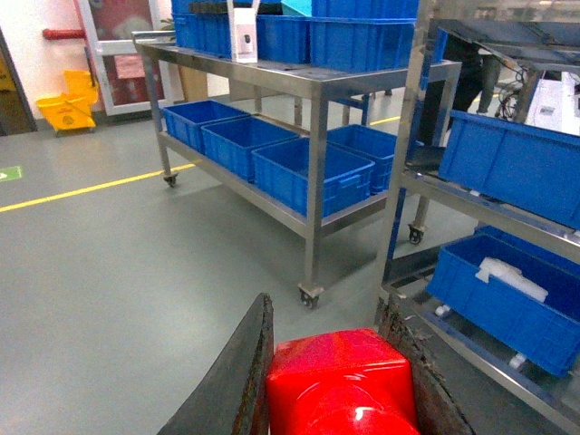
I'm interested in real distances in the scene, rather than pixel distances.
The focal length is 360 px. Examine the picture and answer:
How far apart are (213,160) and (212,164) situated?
3.6 centimetres

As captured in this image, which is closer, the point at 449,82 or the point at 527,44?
the point at 527,44

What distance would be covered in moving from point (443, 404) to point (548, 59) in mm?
1299

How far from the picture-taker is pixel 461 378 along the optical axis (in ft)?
0.22

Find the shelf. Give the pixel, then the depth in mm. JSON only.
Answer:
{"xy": [316, 91], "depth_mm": 1070}

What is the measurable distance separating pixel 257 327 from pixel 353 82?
46.27 inches

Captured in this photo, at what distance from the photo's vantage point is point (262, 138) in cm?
202.8

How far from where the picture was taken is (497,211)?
848 mm

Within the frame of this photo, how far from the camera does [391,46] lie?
1262 mm

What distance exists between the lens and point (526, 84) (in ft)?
4.02

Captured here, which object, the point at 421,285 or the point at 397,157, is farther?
the point at 421,285

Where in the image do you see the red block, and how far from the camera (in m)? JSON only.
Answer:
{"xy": [340, 380], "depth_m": 0.076}

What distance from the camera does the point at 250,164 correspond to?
64.16 inches

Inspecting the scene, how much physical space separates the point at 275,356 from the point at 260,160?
4.830ft

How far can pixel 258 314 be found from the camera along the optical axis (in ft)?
0.27

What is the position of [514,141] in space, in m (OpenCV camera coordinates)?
(0.508, -0.195, 0.838)

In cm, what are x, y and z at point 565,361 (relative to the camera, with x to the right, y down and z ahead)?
(69.8, 35.0, 93.3)

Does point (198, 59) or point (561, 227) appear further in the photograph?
point (198, 59)

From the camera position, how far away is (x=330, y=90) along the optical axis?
108.5cm
